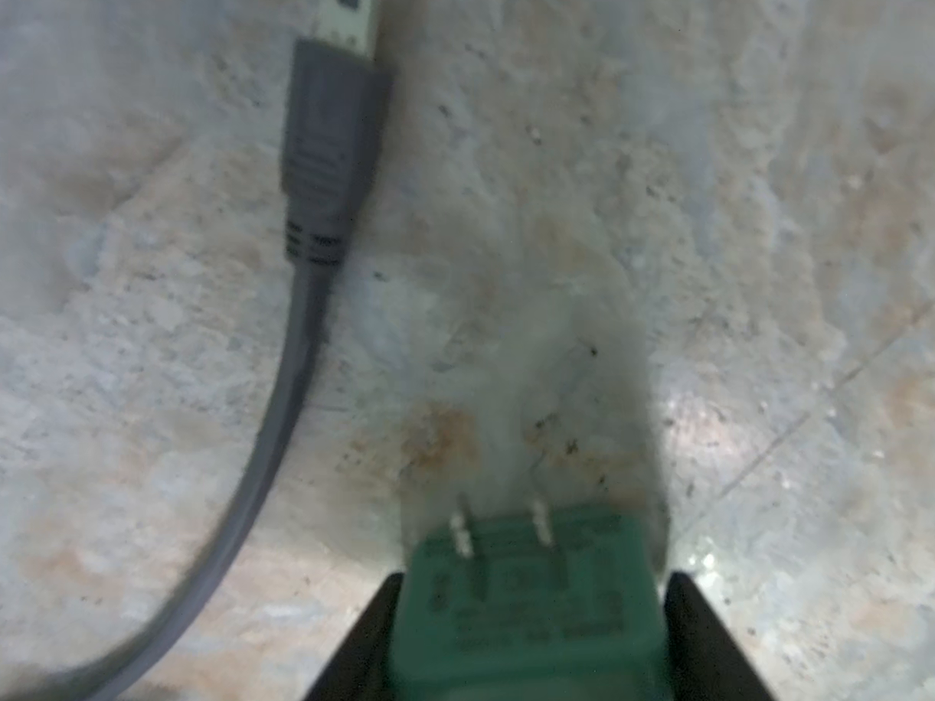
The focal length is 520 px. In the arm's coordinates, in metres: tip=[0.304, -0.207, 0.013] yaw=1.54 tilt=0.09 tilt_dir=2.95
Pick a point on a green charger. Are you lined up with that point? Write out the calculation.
Green charger: pixel (529, 654)
Spot straight below the gripper: (537, 564)
Offset right in the picture ≈ -0.001 m
Offset up in the picture ≈ 0.014 m, after correcting for the viewing angle (in raw pixels, the point is below the landing spot)
Picture right, in the arm's axes = (cos(yaw), sin(yaw)) = (cos(1.54), sin(1.54)) = (0.031, 1.000)
Picture up, in the arm's axes = (-sin(yaw), cos(yaw)) = (-1.000, 0.031)
Move = offset right × picture right + offset up × picture up = -0.001 × (0.031, 1.000) + 0.014 × (-1.000, 0.031) = (-0.014, -0.001) m
New position = tip + move = (0.304, -0.207) + (-0.014, -0.001) = (0.290, -0.208) m
Distance to move = √((-0.014)² + (-0.001)²) = 0.014 m
Lined up (within 0.02 m)? 0.014 < 0.02, so yes
